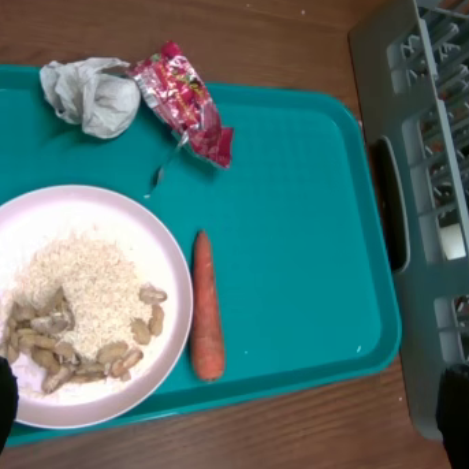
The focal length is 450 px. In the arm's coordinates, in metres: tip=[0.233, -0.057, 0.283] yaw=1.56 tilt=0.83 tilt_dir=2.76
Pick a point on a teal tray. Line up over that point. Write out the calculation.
Teal tray: at (283, 209)
Going straight down, the gripper lands at: (91, 364)
Gap right in the picture ~ 0.177 m
Gap up in the picture ~ 0.155 m
Picture right, in the arm's axes = (cos(yaw), sin(yaw)) = (cos(1.56), sin(1.56)) = (0.011, 1.000)
Picture up, in the arm's axes = (-sin(yaw), cos(yaw)) = (-1.000, 0.011)
Move = gap right * picture right + gap up * picture up = 0.177 * (0.011, 1.000) + 0.155 * (-1.000, 0.011) = (-0.153, 0.179) m
New position = tip + move = (0.233, -0.057) + (-0.153, 0.179) = (0.080, 0.122) m
Distance to move = sqrt((-0.153)**2 + 0.179**2) = 0.235 m
Already lined up (within 0.02 m)? 0.235 >= 0.02, so no
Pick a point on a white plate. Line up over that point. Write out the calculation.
White plate: at (33, 218)
Going straight down, the gripper lands at: (91, 364)
Gap right in the picture ~ -0.057 m
Gap up in the picture ~ 0.112 m
Picture right, in the arm's axes = (cos(yaw), sin(yaw)) = (cos(1.56), sin(1.56)) = (0.011, 1.000)
Picture up, in the arm's axes = (-sin(yaw), cos(yaw)) = (-1.000, 0.011)
Move = gap right * picture right + gap up * picture up = -0.057 * (0.011, 1.000) + 0.112 * (-1.000, 0.011) = (-0.113, -0.056) m
New position = tip + move = (0.233, -0.057) + (-0.113, -0.056) = (0.120, -0.113) m
Distance to move = sqrt((-0.113)**2 + (-0.056)**2) = 0.126 m
Already lined up (within 0.02 m)? 0.126 >= 0.02, so no
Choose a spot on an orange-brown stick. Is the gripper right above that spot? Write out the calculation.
Orange-brown stick: at (207, 338)
Going straight down, the gripper lands at: (91, 364)
Gap right in the picture ~ 0.090 m
Gap up in the picture ~ 0.023 m
Picture right, in the arm's axes = (cos(yaw), sin(yaw)) = (cos(1.56), sin(1.56)) = (0.011, 1.000)
Picture up, in the arm's axes = (-sin(yaw), cos(yaw)) = (-1.000, 0.011)
Move = gap right * picture right + gap up * picture up = 0.090 * (0.011, 1.000) + 0.023 * (-1.000, 0.011) = (-0.022, 0.090) m
New position = tip + move = (0.233, -0.057) + (-0.022, 0.090) = (0.211, 0.033) m
Distance to move = sqrt((-0.022)**2 + 0.090**2) = 0.093 m
Lined up (within 0.02 m)? 0.093 >= 0.02, so no
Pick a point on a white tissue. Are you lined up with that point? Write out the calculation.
White tissue: at (92, 97)
Going straight down, the gripper lands at: (91, 364)
Gap right in the picture ~ -0.024 m
Gap up in the picture ~ 0.207 m
Picture right, in the arm's axes = (cos(yaw), sin(yaw)) = (cos(1.56), sin(1.56)) = (0.011, 1.000)
Picture up, in the arm's axes = (-sin(yaw), cos(yaw)) = (-1.000, 0.011)
Move = gap right * picture right + gap up * picture up = -0.024 * (0.011, 1.000) + 0.207 * (-1.000, 0.011) = (-0.207, -0.022) m
New position = tip + move = (0.233, -0.057) + (-0.207, -0.022) = (0.026, -0.079) m
Distance to move = sqrt((-0.207)**2 + (-0.022)**2) = 0.208 m
Lined up (within 0.02 m)? 0.208 >= 0.02, so no
